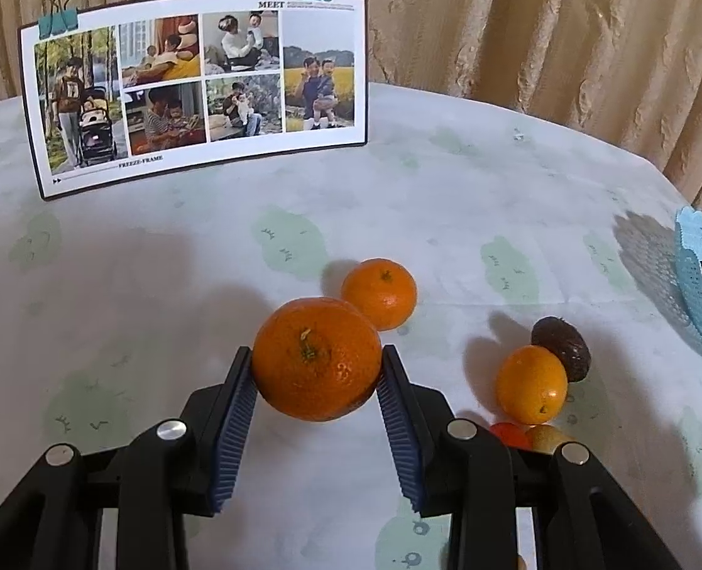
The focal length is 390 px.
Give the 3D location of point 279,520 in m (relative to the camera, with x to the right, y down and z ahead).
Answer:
(-0.027, 0.098, 0.136)

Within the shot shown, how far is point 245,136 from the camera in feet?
0.961

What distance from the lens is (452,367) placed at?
0.202 metres

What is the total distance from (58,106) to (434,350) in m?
0.311

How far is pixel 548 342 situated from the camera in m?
0.189

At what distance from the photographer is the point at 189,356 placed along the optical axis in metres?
0.179

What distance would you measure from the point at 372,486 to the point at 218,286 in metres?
0.136

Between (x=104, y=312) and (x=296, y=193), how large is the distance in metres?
0.163

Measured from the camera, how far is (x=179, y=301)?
20.0cm

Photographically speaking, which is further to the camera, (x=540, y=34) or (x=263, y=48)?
(x=540, y=34)

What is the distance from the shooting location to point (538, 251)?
28.6cm

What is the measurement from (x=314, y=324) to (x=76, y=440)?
0.436 feet

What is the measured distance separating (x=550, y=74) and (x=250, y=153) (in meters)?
0.680

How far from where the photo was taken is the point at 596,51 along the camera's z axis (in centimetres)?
53.0

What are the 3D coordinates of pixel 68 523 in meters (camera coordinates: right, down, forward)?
(-0.049, 0.044, 0.045)

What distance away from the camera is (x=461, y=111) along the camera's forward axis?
41.9cm

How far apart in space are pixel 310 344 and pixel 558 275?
24.1 cm

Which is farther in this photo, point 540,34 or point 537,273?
point 540,34

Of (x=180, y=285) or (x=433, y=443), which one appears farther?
(x=180, y=285)

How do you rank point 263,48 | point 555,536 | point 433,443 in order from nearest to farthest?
point 555,536 → point 433,443 → point 263,48

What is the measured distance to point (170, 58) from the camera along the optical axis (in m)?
0.231

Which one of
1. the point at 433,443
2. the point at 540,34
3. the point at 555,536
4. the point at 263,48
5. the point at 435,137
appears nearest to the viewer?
the point at 555,536

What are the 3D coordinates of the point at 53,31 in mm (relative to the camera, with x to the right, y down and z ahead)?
(-213, -182, 171)
